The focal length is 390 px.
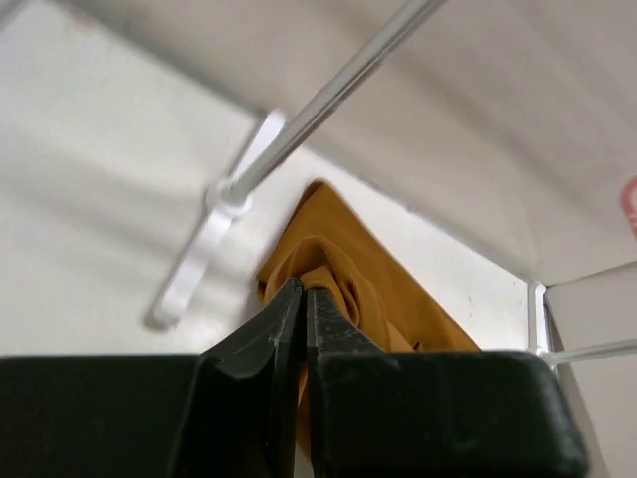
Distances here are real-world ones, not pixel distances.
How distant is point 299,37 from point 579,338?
2.840 feet

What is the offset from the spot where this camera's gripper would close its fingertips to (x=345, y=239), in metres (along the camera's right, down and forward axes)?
(0.045, -0.024, 0.471)

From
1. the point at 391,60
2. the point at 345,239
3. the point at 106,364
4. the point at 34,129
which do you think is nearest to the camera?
the point at 106,364

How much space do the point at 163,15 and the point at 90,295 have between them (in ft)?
1.31

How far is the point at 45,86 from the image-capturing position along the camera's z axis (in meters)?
0.47

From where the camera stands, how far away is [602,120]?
1.812 feet

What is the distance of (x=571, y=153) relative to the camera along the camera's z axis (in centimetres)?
60.9

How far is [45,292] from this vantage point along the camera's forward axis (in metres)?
0.40

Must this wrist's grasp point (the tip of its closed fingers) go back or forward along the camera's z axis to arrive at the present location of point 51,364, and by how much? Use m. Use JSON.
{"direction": "back", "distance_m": 0.116}

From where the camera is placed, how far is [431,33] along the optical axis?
0.49 m

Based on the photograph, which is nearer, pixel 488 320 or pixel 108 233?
pixel 108 233

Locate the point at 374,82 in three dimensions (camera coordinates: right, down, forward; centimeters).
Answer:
(7.8, -23.7, 56.7)

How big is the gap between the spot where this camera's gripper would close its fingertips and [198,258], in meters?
0.36

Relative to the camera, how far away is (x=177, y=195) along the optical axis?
514 mm

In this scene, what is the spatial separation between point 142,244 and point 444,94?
460 millimetres

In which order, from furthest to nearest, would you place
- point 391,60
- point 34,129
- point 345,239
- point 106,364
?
point 345,239
point 391,60
point 34,129
point 106,364

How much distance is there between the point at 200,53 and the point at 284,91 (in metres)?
0.14

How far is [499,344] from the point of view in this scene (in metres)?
0.77

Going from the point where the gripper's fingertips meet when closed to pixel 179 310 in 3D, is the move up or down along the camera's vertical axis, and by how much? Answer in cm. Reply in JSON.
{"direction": "down", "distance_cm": 5.9}

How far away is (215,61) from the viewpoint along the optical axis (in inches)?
23.14

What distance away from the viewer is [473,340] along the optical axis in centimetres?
73.5

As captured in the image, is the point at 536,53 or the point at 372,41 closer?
the point at 372,41

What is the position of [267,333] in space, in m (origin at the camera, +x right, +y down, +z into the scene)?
(-0.013, 0.021, 0.091)

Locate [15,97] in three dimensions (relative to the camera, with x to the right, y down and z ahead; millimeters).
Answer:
(-355, -171, 448)

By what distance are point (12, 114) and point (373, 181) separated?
1.773 ft

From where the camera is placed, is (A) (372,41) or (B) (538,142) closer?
(A) (372,41)

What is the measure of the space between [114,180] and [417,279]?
1.683 ft
